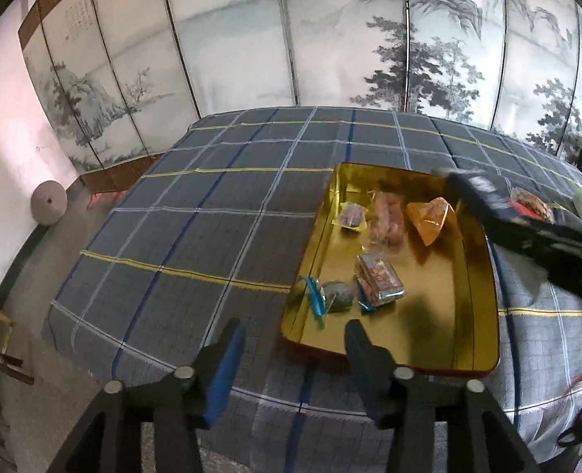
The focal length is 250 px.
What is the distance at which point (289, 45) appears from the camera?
0.849m

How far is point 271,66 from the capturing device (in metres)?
0.933

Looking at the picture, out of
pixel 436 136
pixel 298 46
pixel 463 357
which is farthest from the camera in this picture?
pixel 298 46

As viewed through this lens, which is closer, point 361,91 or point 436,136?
point 436,136

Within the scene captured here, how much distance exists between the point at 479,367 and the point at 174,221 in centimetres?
41.2

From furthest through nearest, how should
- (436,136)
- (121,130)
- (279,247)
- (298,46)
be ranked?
(121,130) → (298,46) → (436,136) → (279,247)

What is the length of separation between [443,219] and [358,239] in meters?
0.101

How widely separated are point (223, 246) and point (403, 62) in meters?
1.019

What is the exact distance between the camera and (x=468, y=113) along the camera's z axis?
850mm

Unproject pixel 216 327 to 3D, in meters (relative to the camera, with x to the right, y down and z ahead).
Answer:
(-0.074, 0.088, 0.227)

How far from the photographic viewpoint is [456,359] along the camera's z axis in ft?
0.558

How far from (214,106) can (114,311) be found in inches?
44.62

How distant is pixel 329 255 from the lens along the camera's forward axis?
267mm

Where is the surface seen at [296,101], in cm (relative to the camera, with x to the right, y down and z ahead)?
(2.6, -63.1, 105.4)

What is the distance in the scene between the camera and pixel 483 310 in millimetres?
175

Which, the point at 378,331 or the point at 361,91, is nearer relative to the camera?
the point at 378,331

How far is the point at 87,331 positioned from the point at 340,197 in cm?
38.4

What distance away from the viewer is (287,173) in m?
0.394

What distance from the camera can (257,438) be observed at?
0.495 ft

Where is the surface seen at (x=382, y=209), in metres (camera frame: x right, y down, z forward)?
(0.107, -0.033, 0.282)

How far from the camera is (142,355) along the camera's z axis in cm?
20.9

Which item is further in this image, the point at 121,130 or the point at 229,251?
the point at 121,130

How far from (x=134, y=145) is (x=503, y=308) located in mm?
1798
